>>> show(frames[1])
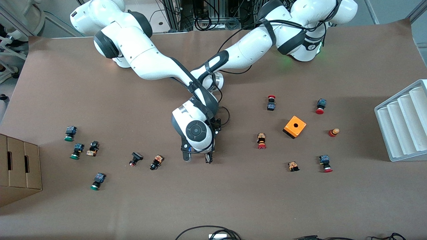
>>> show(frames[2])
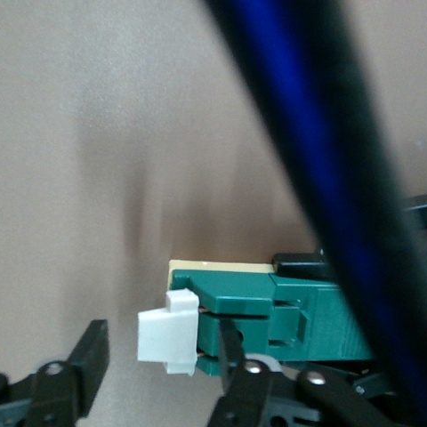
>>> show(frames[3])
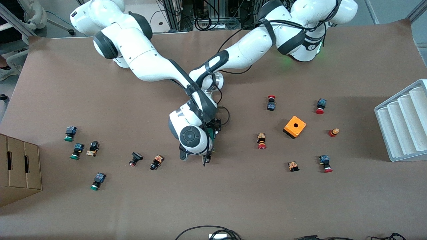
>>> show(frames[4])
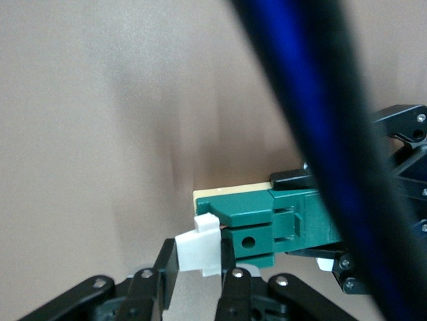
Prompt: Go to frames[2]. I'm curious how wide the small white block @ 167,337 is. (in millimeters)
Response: 27 mm

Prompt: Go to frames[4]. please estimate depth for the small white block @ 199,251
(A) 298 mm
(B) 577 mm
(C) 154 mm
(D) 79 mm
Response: C

